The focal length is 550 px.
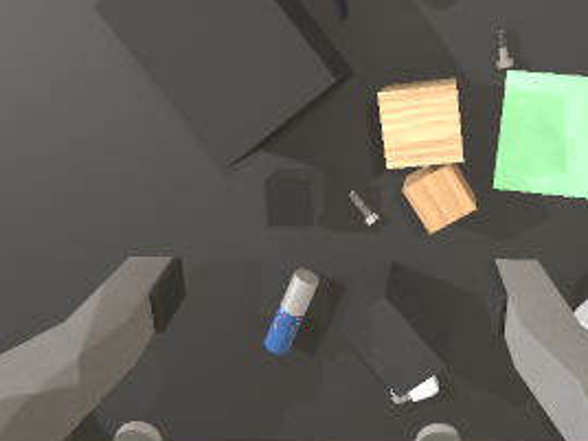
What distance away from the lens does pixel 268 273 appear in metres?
0.475

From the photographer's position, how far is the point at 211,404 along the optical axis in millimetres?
533

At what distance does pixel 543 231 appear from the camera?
401 millimetres

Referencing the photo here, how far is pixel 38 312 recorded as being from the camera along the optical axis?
1.803 ft

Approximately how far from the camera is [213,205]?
46.8 cm

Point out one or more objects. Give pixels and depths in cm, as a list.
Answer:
- tile (562, 134): 37.1 cm
- bolt (503, 53): 35.9 cm
- cube (420, 123): 34.9 cm
- block (439, 194): 37.5 cm
- box (222, 36): 35.1 cm

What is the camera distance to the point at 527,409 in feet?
1.484

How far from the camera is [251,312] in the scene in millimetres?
492
